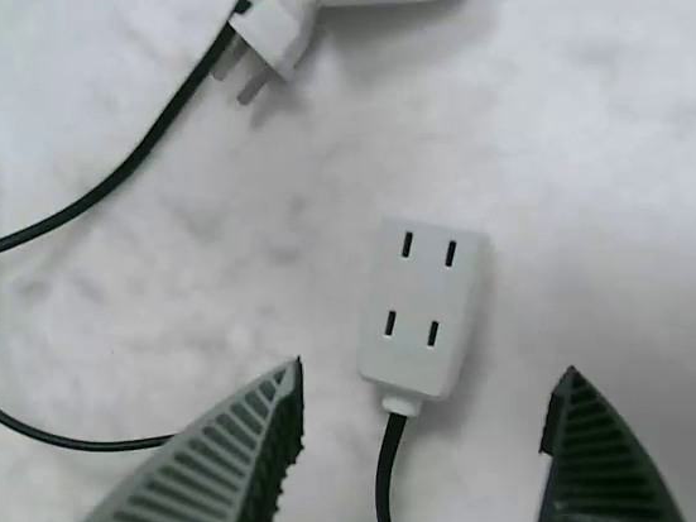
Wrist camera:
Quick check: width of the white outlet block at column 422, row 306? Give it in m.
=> roughly 0.031 metres
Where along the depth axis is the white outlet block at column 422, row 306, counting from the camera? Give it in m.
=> roughly 0.160 metres
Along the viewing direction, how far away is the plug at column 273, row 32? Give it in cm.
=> roughly 17.7 centimetres
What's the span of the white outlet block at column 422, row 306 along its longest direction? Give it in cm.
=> roughly 4.8 centimetres
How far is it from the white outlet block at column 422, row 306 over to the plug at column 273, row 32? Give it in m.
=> roughly 0.096 metres
